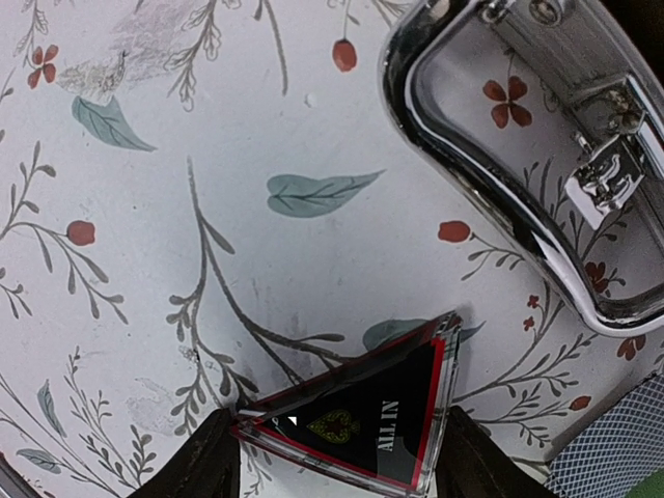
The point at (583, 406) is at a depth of 0.095 m.
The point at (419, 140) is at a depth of 0.069 m.
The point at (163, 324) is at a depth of 0.088 m.
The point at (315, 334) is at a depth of 0.088 m.
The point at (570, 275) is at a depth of 0.074 m.
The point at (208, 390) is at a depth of 0.092 m.
